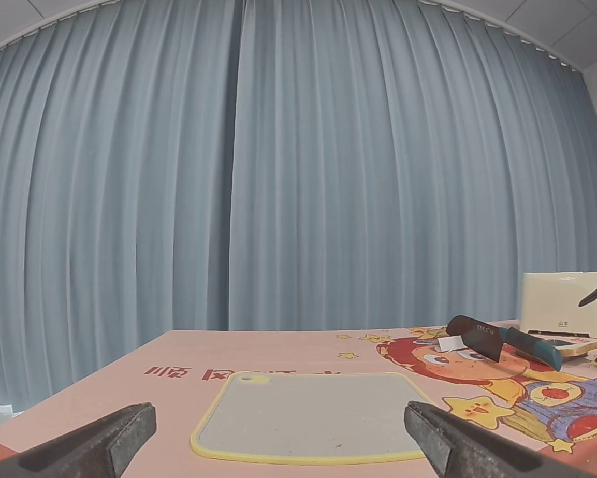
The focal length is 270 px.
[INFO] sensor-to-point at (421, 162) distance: 134 centimetres
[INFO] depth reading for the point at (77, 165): 115 centimetres
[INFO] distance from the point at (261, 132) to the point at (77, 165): 99 centimetres
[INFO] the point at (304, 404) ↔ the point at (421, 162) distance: 138 centimetres
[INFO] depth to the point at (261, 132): 129 centimetres
